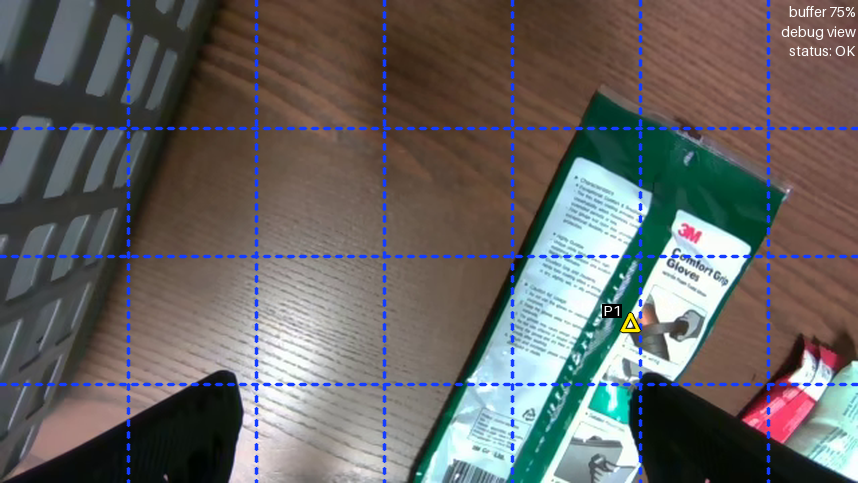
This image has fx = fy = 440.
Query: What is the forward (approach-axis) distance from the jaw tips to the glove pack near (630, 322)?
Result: Something like 0.140 metres.
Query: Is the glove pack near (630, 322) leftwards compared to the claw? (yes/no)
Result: No.
